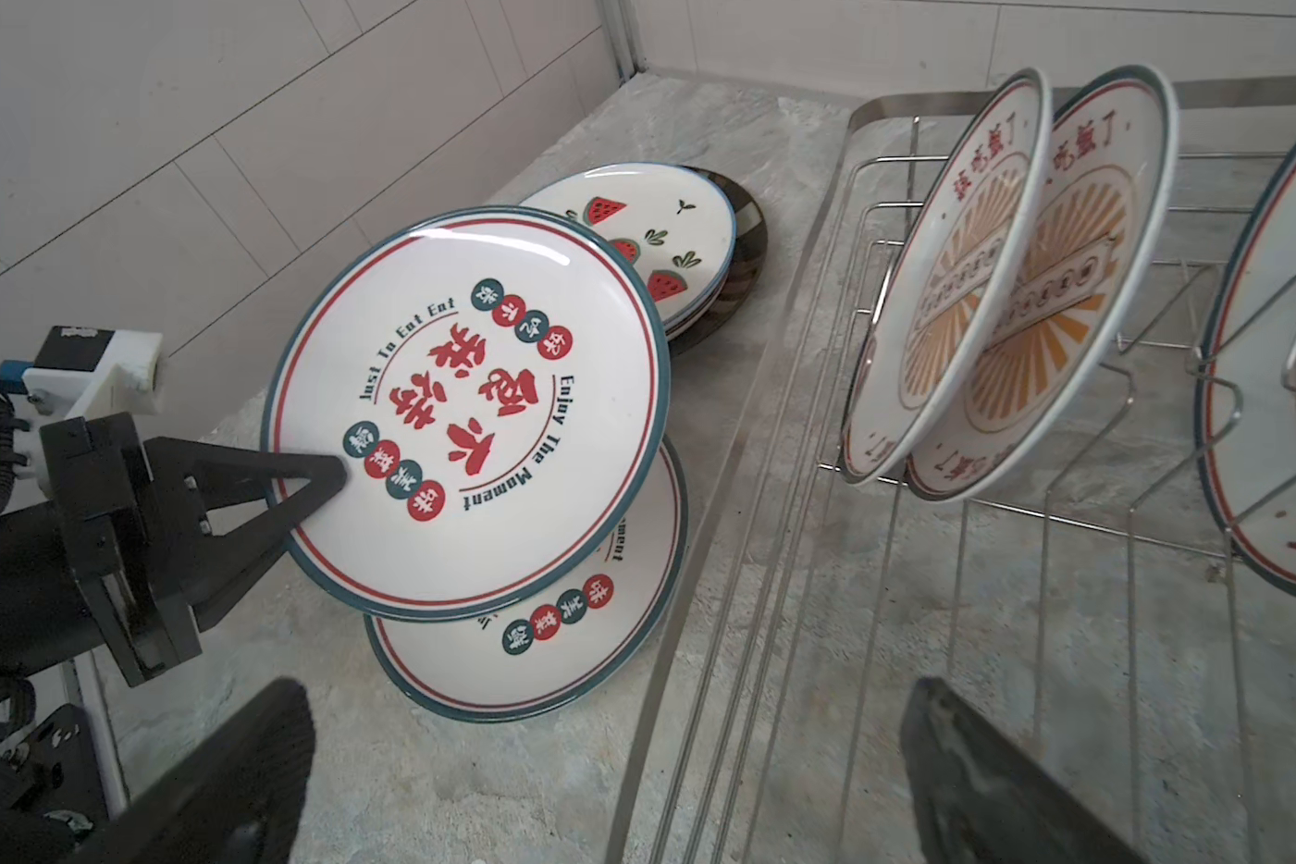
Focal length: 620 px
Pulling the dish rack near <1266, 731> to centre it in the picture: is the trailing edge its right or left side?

right

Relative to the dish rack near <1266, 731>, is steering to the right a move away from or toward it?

toward

